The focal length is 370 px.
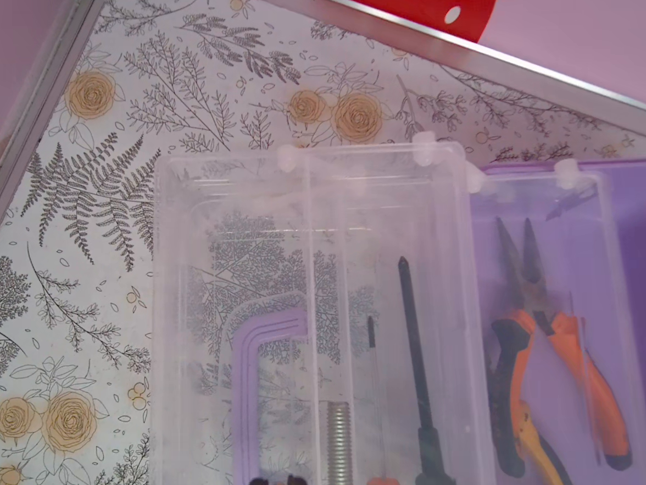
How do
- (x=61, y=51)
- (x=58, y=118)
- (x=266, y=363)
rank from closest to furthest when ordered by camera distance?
1. (x=266, y=363)
2. (x=58, y=118)
3. (x=61, y=51)

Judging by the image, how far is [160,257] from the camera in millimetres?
268

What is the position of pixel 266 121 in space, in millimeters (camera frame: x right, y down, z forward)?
(-48, -89, 305)

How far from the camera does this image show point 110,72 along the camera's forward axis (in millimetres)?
303

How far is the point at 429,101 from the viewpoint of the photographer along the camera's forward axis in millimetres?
321

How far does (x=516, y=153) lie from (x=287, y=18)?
0.698 feet

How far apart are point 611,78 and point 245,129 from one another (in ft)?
0.973

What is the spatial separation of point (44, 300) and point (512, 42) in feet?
1.380

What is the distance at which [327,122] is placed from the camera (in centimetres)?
30.9

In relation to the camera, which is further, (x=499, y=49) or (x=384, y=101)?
(x=499, y=49)

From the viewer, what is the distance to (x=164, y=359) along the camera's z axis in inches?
9.84

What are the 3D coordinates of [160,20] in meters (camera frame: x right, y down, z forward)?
(-0.139, -0.173, 0.318)

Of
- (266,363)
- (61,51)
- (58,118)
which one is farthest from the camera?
(61,51)

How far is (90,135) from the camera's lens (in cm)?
28.8

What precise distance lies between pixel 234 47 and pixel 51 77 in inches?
6.43

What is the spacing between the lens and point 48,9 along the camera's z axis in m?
0.340

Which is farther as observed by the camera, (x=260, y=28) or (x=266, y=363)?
(x=260, y=28)

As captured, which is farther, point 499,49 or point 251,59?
point 499,49

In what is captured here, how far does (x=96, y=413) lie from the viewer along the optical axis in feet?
0.781

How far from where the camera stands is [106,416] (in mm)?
238

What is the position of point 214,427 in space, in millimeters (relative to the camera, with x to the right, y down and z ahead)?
(-77, 123, 242)

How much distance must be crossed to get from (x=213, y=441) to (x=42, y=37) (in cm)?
37.8

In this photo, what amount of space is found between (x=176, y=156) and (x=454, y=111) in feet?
0.733
